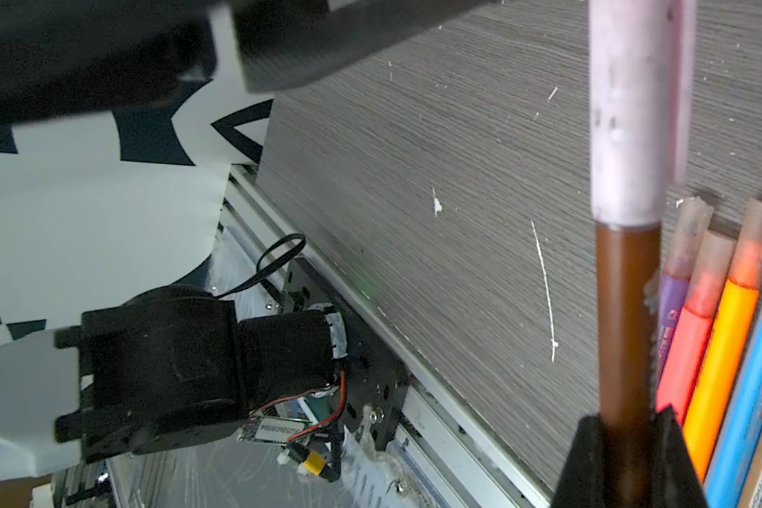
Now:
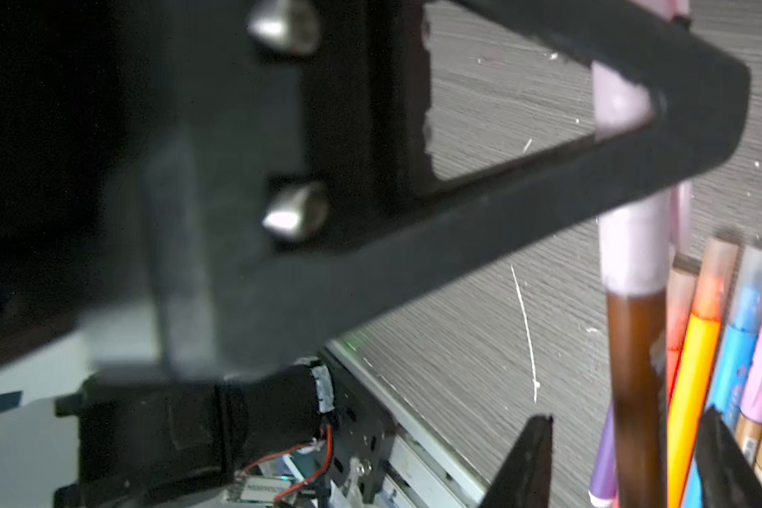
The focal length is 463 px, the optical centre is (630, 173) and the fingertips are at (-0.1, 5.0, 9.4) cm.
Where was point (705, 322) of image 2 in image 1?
[742, 289]
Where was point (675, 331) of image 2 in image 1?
[708, 297]
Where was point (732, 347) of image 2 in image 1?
out of view
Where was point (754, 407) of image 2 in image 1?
out of view
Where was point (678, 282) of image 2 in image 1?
[714, 246]
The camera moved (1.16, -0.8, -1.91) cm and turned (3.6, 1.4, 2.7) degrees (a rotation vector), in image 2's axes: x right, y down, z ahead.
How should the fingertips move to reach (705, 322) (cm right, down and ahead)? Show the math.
Match in image 1: (742, 289)
Lens distortion: small
Corrected for the turn = (742, 289) rotated by (-3.6, -1.4, -2.7) degrees = (738, 314)
Disparity in x = 738 - 705 = 33 px
Pixels from centre = 738 - 630 = 108 px
Depth = (focal length × move right - pixels from centre × move ahead) / disparity = (463 × 1.16 - 108 × (-1.91)) / 33 = (537.08 - (-206.28)) / 33 = 743.36 / 33 = 22.5 cm
Right of the camera ≈ 3.6 cm
Down from the camera ≈ 6.8 cm
Offset = (right, down, depth) - fingertips = (3.6, 6.8, 22.5) - (-0.1, 5.0, 9.4) = (3.7, 1.8, 13.1) cm
Is that point where the fingertips would close? no
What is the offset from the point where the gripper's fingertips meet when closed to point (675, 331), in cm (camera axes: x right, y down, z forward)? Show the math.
Match in image 1: (708, 297)
Lens distortion: small
Corrected for the turn = (708, 297) rotated by (-3.6, -1.4, -2.7) degrees = (704, 325)
Disparity in x = 704 - 675 = 29 px
Pixels from centre = 704 - 630 = 74 px
Depth = (focal length × move right - pixels from centre × move ahead) / disparity = (463 × 1.16 - 74 × (-1.91)) / 29 = (537.08 - (-141.34)) / 29 = 678.42 / 29 = 23.4 cm
Right of the camera ≈ 2.3 cm
Down from the camera ≈ 7.5 cm
Offset = (right, down, depth) - fingertips = (2.3, 7.5, 23.4) - (-0.1, 5.0, 9.4) = (2.4, 2.5, 14.0) cm
Is that point where the fingertips would close? no
